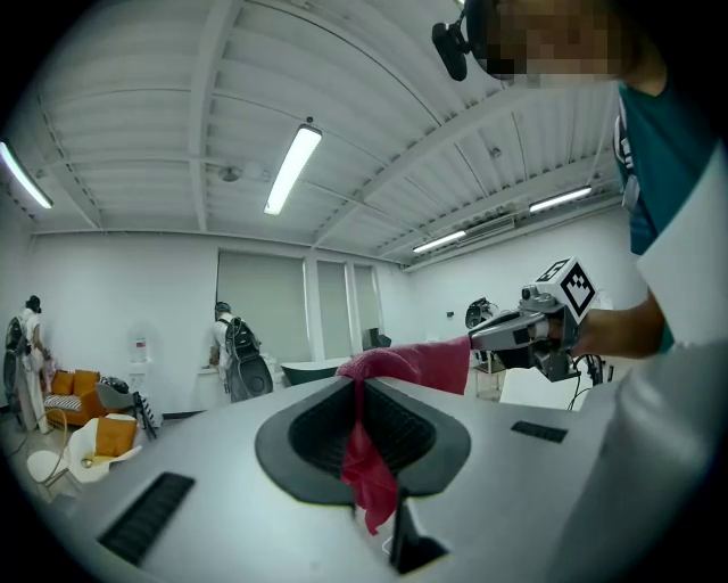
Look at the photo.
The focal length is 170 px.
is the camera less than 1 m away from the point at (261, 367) no
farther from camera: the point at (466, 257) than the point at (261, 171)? yes
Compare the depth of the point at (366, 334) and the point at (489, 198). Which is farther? the point at (366, 334)
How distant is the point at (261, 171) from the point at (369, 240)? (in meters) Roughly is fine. 2.9 m
